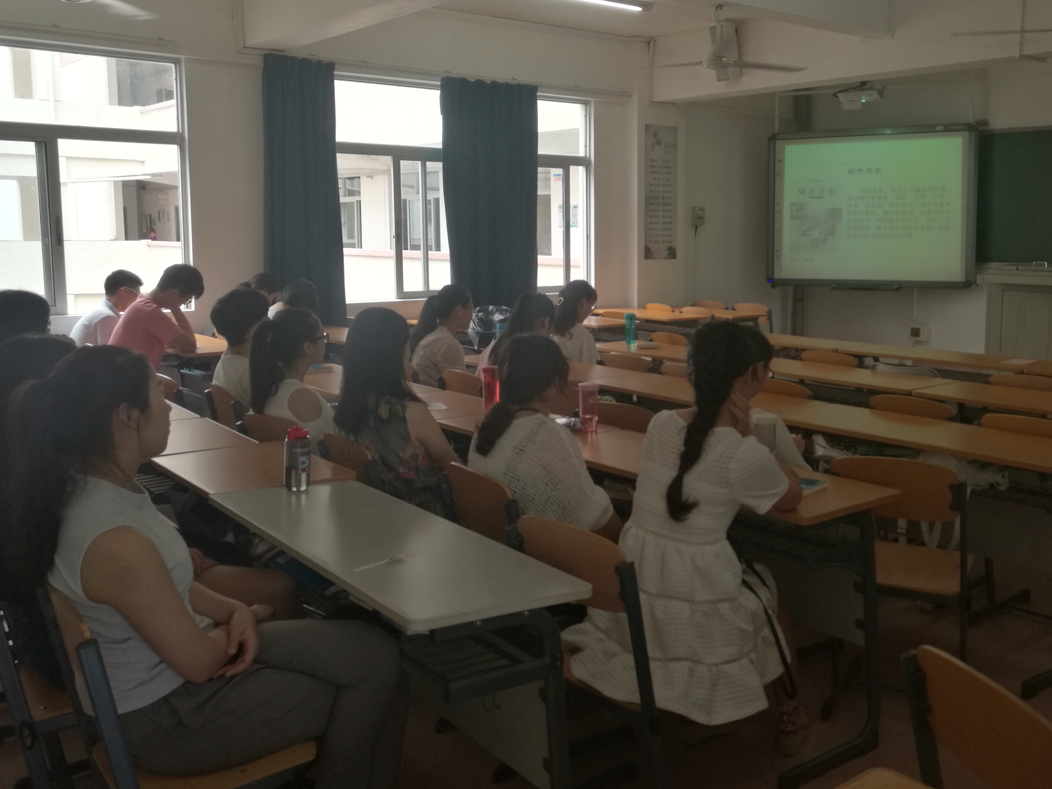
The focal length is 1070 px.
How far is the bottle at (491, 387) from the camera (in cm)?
425.3
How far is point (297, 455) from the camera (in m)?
2.98
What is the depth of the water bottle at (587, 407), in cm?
395.3
